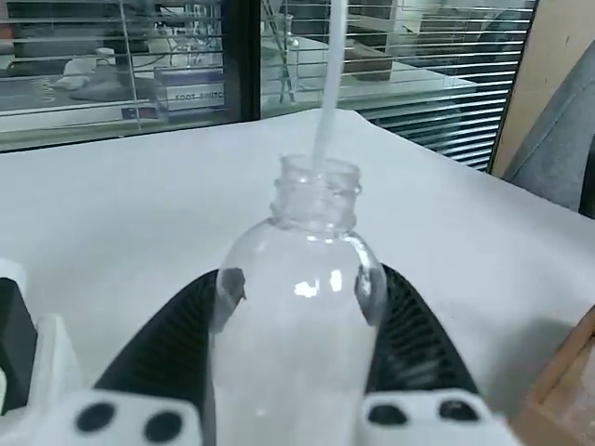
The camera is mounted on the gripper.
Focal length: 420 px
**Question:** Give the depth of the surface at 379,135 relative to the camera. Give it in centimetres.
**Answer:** 69cm

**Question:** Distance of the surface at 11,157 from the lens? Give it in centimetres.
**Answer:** 54cm

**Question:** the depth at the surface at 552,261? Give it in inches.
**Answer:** 15in

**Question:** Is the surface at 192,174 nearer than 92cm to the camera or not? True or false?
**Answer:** true

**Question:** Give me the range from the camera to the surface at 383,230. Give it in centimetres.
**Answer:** 43cm

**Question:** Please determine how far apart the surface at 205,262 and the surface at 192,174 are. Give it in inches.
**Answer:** 7in

